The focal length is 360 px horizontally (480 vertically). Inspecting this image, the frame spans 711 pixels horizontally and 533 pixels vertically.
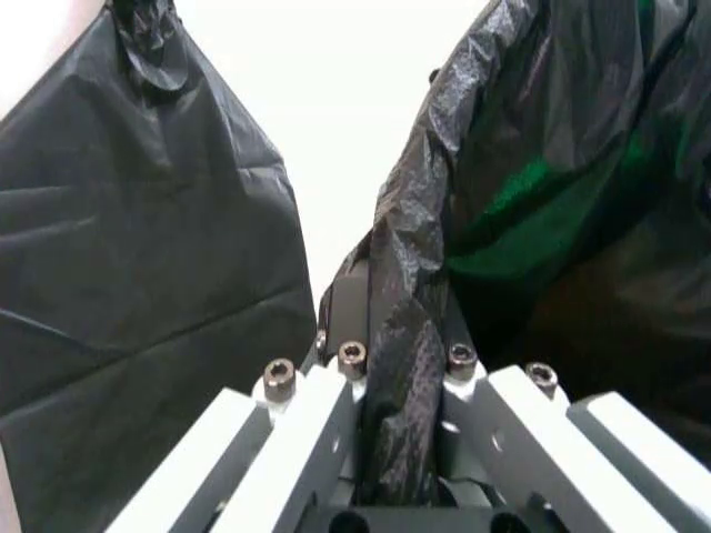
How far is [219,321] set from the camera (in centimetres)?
38.6

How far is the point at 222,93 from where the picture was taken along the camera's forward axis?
1.306 feet

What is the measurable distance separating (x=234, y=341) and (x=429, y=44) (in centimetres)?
62.1

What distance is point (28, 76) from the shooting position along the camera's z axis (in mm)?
286

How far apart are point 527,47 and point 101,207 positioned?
0.34 m

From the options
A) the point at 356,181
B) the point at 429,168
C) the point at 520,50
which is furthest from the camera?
the point at 356,181

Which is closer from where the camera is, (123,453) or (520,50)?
(520,50)

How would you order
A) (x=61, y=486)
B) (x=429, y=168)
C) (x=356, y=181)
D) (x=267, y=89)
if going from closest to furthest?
(x=429, y=168) < (x=61, y=486) < (x=267, y=89) < (x=356, y=181)

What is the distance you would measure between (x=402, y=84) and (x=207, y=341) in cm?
50.6

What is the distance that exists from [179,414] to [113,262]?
12.4 cm

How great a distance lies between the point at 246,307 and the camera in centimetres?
41.0

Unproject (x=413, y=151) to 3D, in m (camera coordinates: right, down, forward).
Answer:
(0.020, -0.029, 0.121)

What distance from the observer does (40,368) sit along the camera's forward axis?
0.28 m

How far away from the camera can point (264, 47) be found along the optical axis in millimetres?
452

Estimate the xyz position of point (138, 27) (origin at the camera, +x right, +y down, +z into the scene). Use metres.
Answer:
(-0.197, -0.166, 0.326)

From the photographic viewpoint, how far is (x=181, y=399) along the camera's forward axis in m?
0.35

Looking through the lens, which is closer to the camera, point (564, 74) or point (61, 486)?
point (564, 74)

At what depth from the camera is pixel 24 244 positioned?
273mm

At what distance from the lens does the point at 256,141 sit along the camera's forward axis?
432mm

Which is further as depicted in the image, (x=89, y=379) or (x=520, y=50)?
(x=89, y=379)

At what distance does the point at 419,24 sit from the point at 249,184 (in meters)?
0.50

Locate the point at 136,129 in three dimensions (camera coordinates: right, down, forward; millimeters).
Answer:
(-201, -97, 330)

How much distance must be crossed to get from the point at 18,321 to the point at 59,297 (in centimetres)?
2.7
